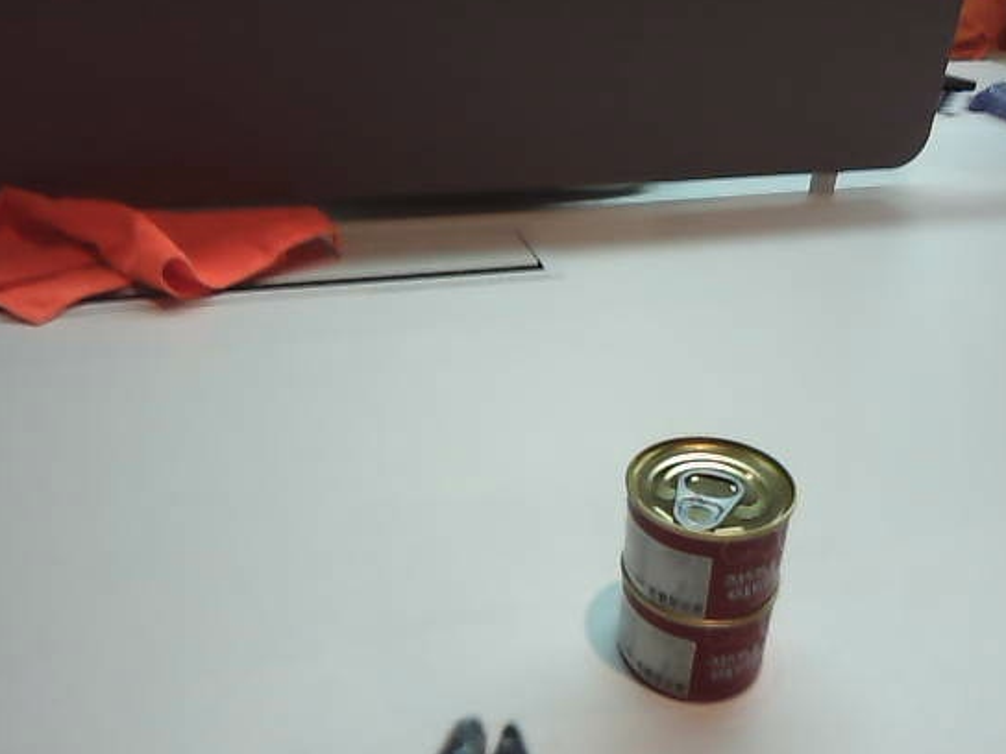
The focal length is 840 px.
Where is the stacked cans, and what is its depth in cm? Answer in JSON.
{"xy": [707, 570], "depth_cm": 25.2}
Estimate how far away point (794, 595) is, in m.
0.33
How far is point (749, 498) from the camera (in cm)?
26.1
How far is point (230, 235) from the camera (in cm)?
61.4
